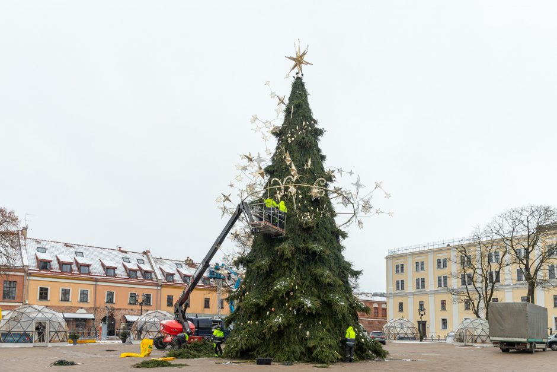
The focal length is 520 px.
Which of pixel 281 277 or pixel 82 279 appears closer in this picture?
pixel 281 277

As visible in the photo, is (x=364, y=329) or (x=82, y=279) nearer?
(x=364, y=329)

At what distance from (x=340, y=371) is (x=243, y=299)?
6.00 metres

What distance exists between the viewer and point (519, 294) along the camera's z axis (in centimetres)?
6156

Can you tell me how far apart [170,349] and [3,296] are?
31.6 m

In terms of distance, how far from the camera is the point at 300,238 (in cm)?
2228

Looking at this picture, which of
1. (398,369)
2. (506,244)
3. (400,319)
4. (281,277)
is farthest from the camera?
(400,319)

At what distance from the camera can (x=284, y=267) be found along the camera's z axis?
2178 centimetres

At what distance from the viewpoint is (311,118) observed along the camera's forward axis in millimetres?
24469

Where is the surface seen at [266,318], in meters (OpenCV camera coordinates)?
(-0.50, 5.42, 21.22)

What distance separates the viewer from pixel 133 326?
43.6 metres

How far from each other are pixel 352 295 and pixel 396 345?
2344cm

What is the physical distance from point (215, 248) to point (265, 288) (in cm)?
406

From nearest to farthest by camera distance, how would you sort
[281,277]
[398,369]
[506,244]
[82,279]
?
[398,369] → [281,277] → [506,244] → [82,279]

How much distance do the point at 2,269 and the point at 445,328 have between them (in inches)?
2067

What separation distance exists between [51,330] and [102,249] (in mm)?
25415

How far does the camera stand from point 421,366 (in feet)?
63.8

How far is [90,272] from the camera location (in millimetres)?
55969

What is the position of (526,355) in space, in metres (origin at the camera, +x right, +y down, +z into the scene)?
(13.23, 9.01, 27.75)

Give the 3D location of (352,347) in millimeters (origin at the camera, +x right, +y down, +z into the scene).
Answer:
(2962, 6421, 20719)

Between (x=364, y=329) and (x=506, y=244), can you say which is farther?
(x=506, y=244)

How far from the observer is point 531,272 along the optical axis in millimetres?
60062

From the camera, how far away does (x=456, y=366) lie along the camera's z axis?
19906 millimetres
